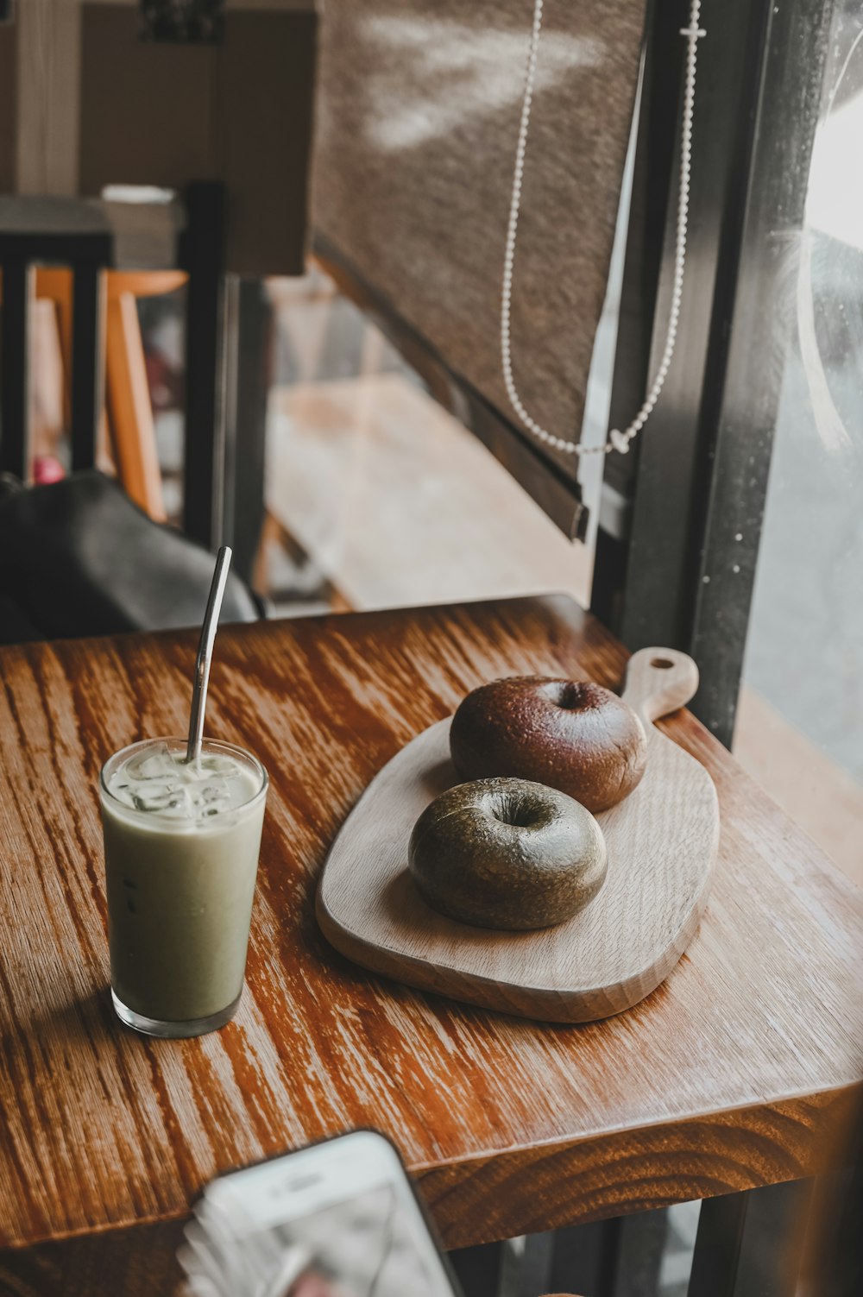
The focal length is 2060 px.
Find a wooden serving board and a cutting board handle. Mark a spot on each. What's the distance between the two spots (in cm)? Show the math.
Wooden serving board: pixel (570, 948), depth ≈ 101.7 cm
Cutting board handle: pixel (659, 683), depth ≈ 127.3 cm
Gap in the image plane ≈ 14.7 cm
Depth gap = 127.3 − 101.7 = 25.6 cm
Straight-line distance = √(gap in the image plane² + depth gap²) = √(14.7² + 25.6²) = 29.5 cm
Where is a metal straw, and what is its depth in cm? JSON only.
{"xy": [206, 654], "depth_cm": 94.0}
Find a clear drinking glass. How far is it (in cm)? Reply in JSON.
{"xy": [180, 881], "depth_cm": 93.6}
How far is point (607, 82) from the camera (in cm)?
134.2
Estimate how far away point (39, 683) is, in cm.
127.7
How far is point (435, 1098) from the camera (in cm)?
94.7
